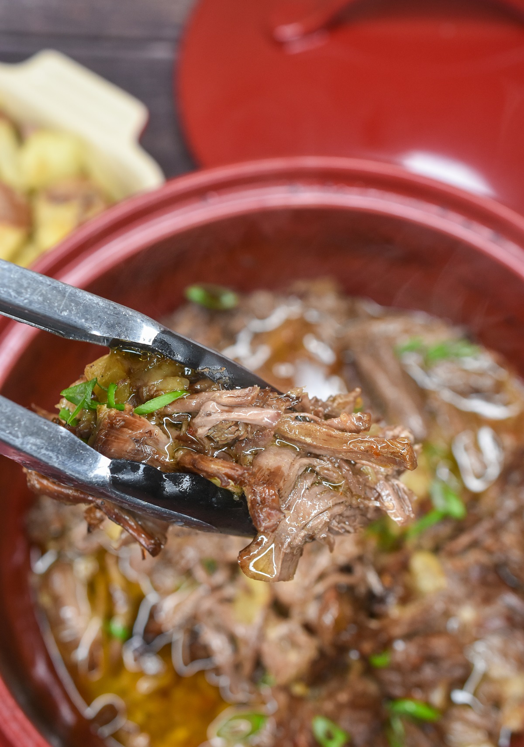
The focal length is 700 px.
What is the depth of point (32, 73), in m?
0.33
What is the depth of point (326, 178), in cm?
26.8
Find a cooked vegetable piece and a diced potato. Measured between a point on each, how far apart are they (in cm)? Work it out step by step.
Cooked vegetable piece: at (50, 157), depth ≈ 32.6 cm
Diced potato: at (64, 210), depth ≈ 31.7 cm
Gap across the image ≈ 2.8 cm
Depth gap = 32.6 − 31.7 = 0.9 cm
Distance = √(gap across the image² + depth gap²) = √(2.8² + 0.9²) = 2.9 cm
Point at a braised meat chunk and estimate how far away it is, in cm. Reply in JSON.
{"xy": [247, 451], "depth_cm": 18.4}
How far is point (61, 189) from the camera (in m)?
0.32
